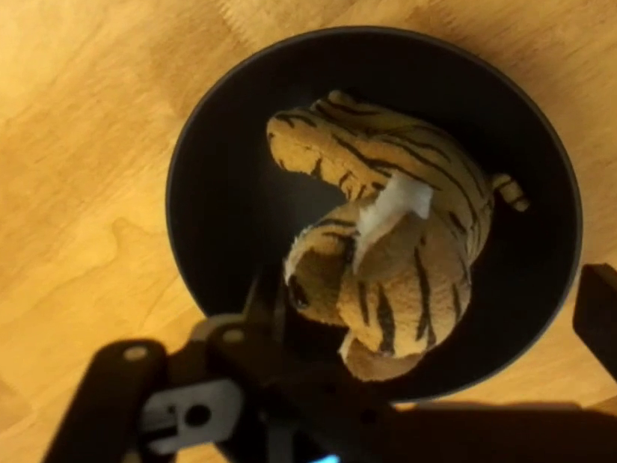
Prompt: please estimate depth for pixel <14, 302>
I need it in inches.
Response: It's roughly 15.2 in from the lens.

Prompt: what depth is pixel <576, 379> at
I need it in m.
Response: It's about 0.305 m away.

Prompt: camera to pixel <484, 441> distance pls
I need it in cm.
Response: I'd say 8.6 cm.

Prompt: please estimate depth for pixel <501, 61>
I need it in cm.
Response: It's 24.4 cm away.

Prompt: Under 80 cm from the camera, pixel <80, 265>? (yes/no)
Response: Yes.

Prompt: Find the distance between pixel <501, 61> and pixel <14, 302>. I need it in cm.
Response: Somewhere around 34.5 cm.

